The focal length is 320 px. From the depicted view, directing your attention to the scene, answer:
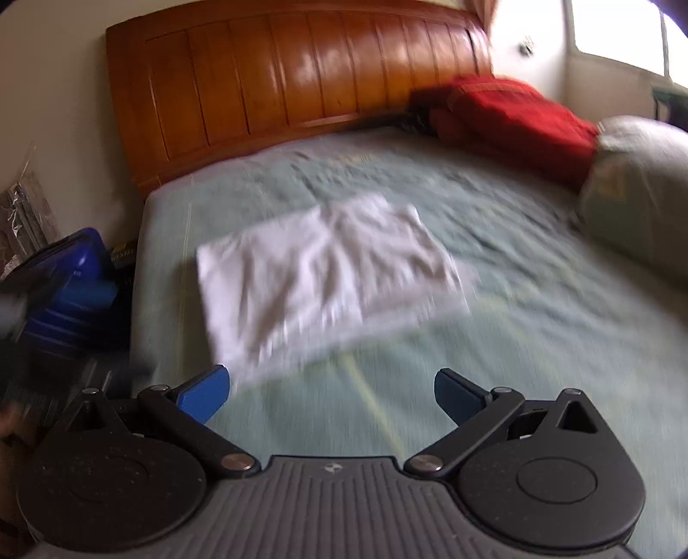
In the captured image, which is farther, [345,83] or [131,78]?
[345,83]

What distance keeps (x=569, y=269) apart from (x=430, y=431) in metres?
0.292

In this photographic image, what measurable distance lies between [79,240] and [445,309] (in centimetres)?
75.8

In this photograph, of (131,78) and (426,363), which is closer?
(426,363)

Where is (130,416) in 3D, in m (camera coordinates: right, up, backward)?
(-0.061, -0.037, -0.078)

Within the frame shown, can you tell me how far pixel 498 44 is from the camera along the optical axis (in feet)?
3.680

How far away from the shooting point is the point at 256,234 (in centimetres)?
38.6

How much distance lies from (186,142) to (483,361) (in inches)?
35.42

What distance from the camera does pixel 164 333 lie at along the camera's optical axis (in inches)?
11.84

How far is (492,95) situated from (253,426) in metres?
0.928

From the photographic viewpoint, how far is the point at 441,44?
921 mm

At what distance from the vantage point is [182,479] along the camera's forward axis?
0.155 ft

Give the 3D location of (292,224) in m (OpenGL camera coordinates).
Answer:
(-0.052, 0.091, -0.400)

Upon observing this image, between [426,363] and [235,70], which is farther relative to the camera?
[235,70]

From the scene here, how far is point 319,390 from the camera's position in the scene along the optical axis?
0.758ft

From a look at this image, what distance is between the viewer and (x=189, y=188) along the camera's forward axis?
2.173 feet

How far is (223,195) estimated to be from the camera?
582 millimetres

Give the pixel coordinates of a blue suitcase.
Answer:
[71, 284]
